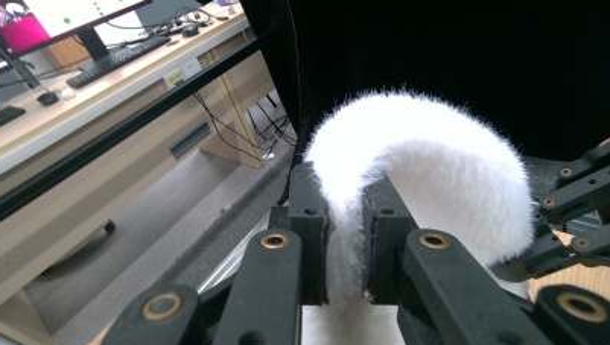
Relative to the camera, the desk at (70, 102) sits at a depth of 111.1 centimetres.
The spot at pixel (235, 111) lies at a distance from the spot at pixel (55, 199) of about 81.8 centimetres.
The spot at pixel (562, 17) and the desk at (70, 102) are 157.4 centimetres apart.
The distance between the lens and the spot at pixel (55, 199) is 110.4 centimetres.
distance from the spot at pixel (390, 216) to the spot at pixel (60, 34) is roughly 167.2 centimetres
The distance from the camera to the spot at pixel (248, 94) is 166.7 centimetres.
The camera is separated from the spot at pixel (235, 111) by 161.5 centimetres.
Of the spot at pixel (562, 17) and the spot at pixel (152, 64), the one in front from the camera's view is the spot at pixel (562, 17).
